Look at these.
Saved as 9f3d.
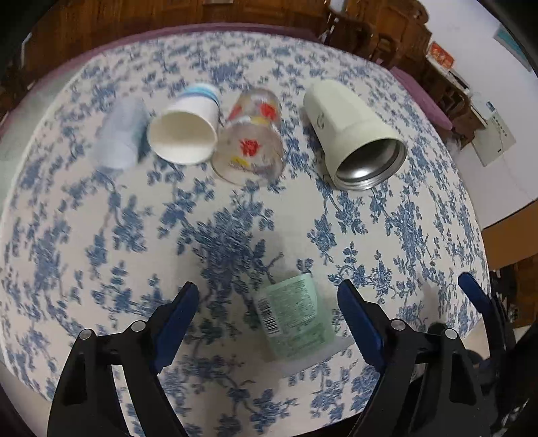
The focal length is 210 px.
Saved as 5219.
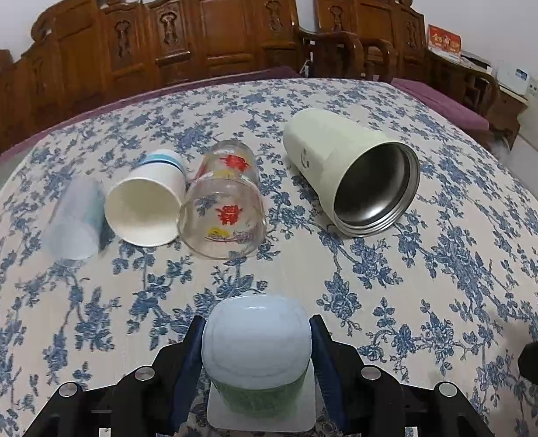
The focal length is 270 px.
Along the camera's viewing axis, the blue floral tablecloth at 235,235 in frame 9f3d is 19 centimetres out.
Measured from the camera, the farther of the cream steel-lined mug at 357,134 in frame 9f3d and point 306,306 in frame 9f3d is the cream steel-lined mug at 357,134 in frame 9f3d.
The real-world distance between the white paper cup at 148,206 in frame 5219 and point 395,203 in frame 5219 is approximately 22 centimetres.
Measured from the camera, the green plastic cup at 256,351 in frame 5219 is 9 centimetres away.
